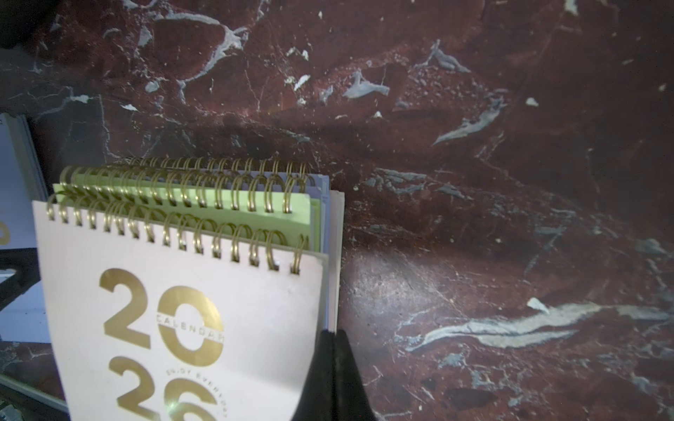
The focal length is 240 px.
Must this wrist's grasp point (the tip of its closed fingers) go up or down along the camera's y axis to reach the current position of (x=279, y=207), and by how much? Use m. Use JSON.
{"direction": "up", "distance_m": 0.051}

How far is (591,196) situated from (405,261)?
0.096 meters

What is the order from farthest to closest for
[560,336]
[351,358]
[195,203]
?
[560,336] → [195,203] → [351,358]

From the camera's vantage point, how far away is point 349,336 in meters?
0.164

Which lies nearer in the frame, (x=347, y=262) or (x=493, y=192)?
(x=493, y=192)

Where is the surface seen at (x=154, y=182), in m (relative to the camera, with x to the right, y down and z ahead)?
(-0.086, -0.011, 0.115)

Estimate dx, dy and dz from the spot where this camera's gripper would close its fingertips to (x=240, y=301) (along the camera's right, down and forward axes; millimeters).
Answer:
(-37, -15, 1)

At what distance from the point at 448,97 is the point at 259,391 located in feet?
0.530

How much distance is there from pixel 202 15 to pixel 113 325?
0.589ft

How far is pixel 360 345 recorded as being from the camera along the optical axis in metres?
0.162

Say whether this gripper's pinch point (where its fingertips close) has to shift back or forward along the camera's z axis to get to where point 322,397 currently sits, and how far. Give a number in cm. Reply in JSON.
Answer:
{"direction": "back", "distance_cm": 3.3}

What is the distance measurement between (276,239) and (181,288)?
4.6 centimetres

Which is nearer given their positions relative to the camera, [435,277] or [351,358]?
[351,358]

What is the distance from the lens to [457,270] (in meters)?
0.139

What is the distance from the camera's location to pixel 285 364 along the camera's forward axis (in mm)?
97

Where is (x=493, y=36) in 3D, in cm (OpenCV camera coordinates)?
(8.1, -8.0, 11.8)

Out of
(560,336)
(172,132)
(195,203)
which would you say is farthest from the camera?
(172,132)

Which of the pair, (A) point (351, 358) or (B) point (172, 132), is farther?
(B) point (172, 132)

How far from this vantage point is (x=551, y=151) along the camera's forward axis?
0.391ft

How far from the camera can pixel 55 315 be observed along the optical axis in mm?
127

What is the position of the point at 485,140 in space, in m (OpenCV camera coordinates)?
(0.082, -0.033, 0.126)

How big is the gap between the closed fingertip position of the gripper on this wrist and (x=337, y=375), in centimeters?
2.6

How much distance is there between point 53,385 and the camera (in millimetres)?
270

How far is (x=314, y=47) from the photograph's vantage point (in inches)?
5.57

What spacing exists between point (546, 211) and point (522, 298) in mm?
47

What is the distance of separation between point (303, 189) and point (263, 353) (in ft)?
0.217

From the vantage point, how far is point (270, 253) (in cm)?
9.1
